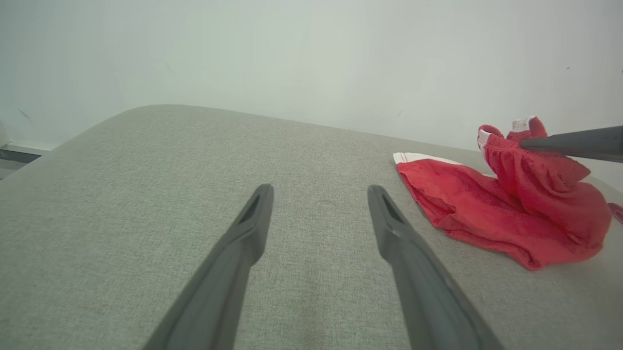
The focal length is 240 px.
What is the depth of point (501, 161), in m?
0.260
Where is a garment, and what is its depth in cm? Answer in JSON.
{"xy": [511, 214], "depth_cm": 24.8}
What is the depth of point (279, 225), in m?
0.222
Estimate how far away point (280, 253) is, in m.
0.201
